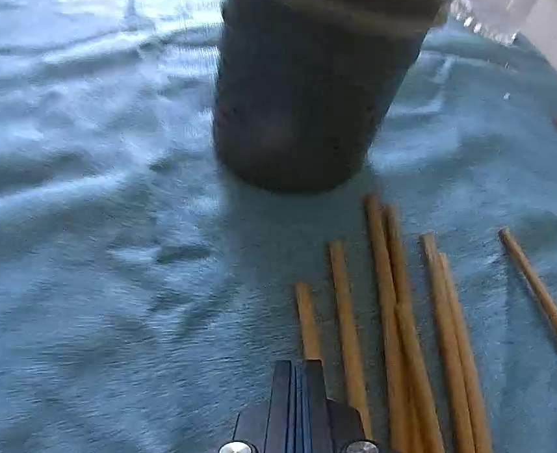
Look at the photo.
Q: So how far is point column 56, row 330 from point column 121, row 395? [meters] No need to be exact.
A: ~0.03 meters
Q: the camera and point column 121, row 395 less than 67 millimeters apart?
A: no
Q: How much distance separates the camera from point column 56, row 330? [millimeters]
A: ~127 millimeters
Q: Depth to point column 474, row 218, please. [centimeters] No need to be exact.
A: ~19 centimeters
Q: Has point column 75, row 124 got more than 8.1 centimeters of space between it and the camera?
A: yes
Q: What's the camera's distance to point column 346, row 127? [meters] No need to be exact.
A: ~0.15 meters
